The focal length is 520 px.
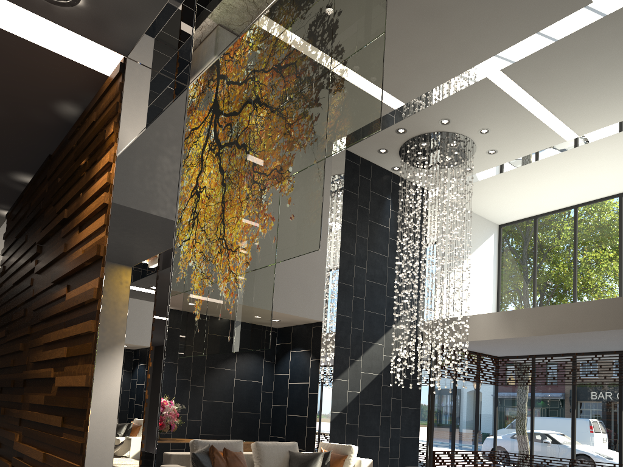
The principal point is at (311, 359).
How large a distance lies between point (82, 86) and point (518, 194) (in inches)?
388

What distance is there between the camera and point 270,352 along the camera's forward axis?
31.6 feet

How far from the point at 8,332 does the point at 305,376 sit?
5555mm

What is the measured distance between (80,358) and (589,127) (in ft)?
28.5

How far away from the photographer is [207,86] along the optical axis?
15.1ft

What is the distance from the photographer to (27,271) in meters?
3.43

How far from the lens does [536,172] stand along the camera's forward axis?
9.70m

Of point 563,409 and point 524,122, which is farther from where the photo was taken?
point 563,409

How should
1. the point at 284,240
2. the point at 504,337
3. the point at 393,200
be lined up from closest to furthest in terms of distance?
1. the point at 284,240
2. the point at 504,337
3. the point at 393,200

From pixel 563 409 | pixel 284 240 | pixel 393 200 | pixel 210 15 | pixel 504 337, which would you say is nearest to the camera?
pixel 210 15

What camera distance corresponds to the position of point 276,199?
11.6ft

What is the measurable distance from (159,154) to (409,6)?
16.5 ft

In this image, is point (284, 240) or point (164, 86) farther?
point (284, 240)

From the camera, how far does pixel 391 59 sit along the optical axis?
22.6ft

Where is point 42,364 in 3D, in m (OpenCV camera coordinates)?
(-1.49, 0.03, 2.90)

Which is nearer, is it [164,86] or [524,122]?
[164,86]

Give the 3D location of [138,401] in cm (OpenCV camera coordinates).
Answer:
(-77, 18, 233)

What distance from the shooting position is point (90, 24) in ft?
7.10

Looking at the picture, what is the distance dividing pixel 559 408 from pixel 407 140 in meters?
6.19

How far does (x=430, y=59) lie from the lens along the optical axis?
269 inches

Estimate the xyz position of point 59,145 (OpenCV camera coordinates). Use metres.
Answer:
(-1.54, -1.31, 3.20)

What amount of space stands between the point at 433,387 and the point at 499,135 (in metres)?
4.66

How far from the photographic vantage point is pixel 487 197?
35.7 ft
